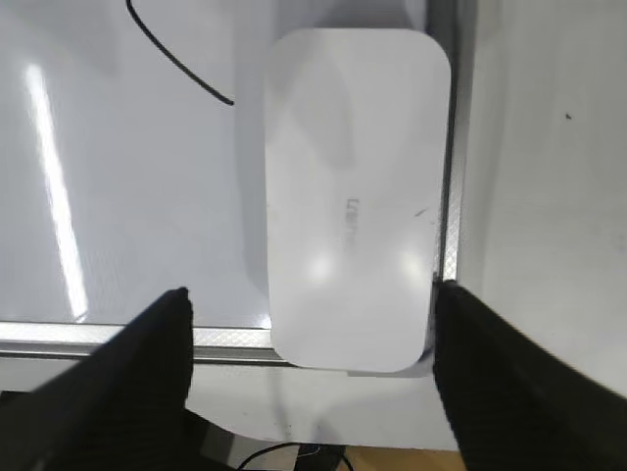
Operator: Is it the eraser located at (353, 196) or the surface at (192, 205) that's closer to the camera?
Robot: the eraser located at (353, 196)
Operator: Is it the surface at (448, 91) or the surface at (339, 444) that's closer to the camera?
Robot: the surface at (448, 91)
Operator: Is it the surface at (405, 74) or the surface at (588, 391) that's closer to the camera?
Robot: the surface at (588, 391)
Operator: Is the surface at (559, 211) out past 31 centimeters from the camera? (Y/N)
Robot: N
